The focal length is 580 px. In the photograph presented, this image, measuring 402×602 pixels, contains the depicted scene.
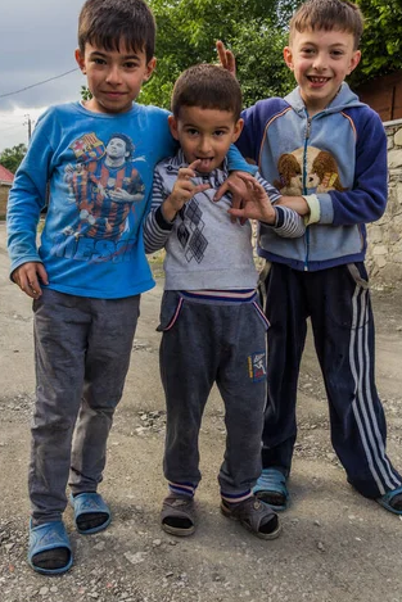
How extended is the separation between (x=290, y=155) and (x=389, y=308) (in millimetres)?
4769

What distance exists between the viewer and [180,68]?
16.5 metres

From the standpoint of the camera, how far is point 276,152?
7.79 ft

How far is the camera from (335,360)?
247 centimetres

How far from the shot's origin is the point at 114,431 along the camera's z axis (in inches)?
125

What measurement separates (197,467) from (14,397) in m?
1.75

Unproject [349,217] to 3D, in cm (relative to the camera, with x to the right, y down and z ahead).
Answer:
(58, -32, 225)

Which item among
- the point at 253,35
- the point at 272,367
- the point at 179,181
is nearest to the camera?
the point at 179,181

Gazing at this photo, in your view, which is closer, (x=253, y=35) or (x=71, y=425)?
(x=71, y=425)

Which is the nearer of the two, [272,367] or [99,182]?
[99,182]

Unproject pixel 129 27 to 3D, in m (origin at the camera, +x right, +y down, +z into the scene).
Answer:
(-0.25, -0.95, 1.97)

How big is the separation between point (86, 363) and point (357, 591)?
1.21 metres

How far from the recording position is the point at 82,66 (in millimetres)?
2084

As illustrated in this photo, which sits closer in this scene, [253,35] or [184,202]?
[184,202]

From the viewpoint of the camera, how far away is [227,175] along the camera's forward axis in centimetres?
216

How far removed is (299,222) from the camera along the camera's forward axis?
223 cm

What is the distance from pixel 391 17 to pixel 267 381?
6.59 metres

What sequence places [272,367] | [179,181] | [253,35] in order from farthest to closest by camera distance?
1. [253,35]
2. [272,367]
3. [179,181]

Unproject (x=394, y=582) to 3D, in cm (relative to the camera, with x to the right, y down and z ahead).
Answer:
(65, 95, 203)

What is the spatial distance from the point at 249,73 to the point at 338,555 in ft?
38.5

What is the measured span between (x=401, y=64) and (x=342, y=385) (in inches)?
269

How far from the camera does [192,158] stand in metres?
2.11

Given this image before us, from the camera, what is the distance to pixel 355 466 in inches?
99.3
